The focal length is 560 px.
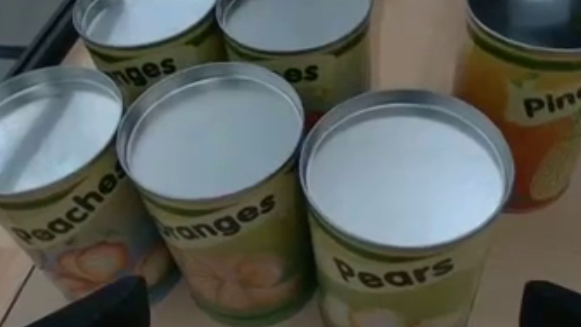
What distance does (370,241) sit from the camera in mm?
168

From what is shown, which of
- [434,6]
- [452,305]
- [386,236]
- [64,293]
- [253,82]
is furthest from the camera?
[434,6]

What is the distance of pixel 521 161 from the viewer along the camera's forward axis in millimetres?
252

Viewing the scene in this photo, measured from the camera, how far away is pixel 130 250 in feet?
0.783

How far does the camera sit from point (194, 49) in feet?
0.836

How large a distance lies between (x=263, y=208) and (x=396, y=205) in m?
0.047

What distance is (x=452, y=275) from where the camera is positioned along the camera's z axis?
0.587 ft

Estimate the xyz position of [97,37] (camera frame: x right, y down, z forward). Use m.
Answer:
(-0.086, -0.056, 0.257)

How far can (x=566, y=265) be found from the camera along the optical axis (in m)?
0.260

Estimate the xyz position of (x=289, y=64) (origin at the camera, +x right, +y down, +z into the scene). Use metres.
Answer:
(0.000, -0.040, 0.237)

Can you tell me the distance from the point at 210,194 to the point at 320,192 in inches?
1.44

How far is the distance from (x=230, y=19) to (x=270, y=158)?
89 millimetres

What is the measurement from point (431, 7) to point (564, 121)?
0.275m

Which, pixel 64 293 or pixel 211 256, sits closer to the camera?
pixel 211 256

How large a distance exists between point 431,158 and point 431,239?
35 mm

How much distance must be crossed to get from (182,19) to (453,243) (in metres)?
0.161

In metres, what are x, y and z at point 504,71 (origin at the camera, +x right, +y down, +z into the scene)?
(0.086, -0.036, 0.227)

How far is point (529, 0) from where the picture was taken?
238 millimetres

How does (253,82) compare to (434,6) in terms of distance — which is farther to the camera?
(434,6)

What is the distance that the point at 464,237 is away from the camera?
0.543 feet

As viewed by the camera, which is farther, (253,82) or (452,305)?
(253,82)

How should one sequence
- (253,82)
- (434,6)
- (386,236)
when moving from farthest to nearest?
(434,6), (253,82), (386,236)

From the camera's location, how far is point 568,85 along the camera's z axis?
0.220 m
